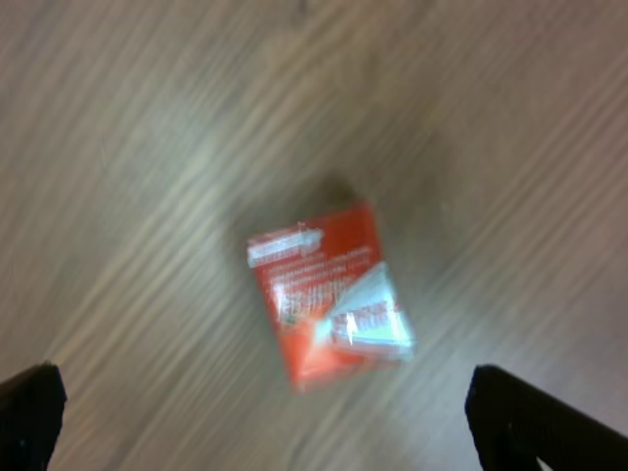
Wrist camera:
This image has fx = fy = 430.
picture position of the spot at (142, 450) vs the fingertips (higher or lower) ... Lower.
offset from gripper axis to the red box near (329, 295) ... 4cm to the right and 5cm down.
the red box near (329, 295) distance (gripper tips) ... 14cm.
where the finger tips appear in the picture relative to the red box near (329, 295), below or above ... Below.
